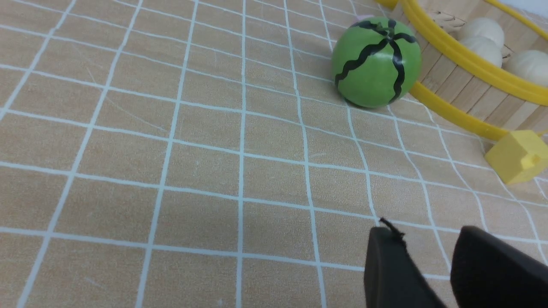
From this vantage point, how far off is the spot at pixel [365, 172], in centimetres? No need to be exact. 30 centimetres
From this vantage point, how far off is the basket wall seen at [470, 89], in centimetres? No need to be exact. 37 centimetres
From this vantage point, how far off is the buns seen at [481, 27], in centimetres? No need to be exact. 42 centimetres
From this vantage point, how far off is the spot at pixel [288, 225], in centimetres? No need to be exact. 24 centimetres
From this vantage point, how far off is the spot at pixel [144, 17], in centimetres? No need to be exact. 35 centimetres
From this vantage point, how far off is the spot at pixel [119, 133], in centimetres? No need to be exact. 25 centimetres
